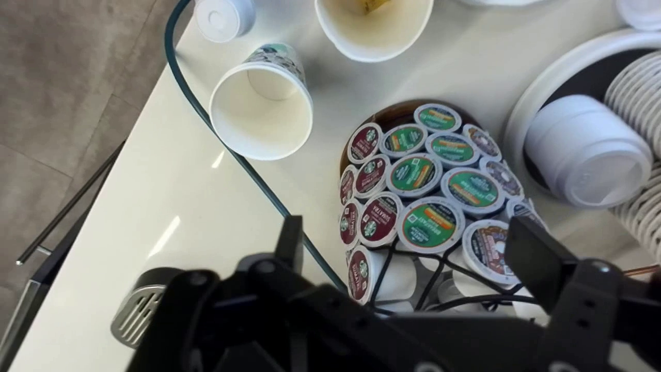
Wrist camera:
**Which of the surface at x=41, y=300 and the surface at x=144, y=72 is the camera farther from?**
surface at x=144, y=72

**How distant is the surface at x=88, y=52 from the surface at x=59, y=93, in cm? Digits only.**
20.7

**how far the surface at x=144, y=72 from the surface at x=300, y=109
[cm] Digits only.**
115.5

